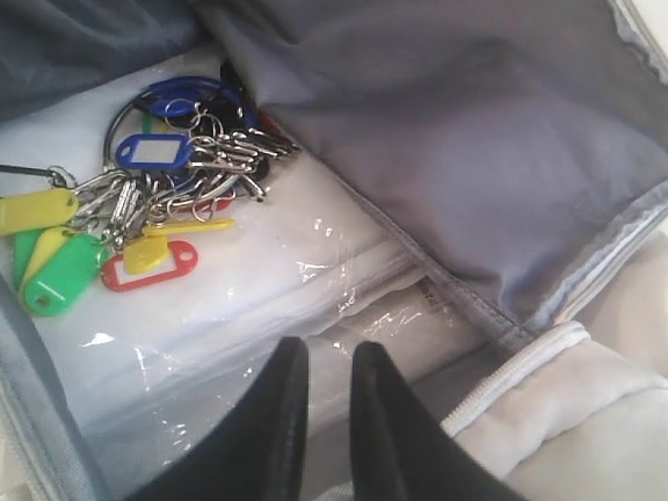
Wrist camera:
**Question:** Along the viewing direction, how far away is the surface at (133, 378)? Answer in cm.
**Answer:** approximately 28 cm

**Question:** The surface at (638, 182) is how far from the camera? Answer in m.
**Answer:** approximately 0.31 m

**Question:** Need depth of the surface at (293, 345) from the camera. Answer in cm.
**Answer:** approximately 11 cm

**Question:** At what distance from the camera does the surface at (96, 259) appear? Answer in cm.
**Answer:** approximately 29 cm

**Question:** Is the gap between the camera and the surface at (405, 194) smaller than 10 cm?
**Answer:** no

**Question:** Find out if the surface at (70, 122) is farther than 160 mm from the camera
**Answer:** yes

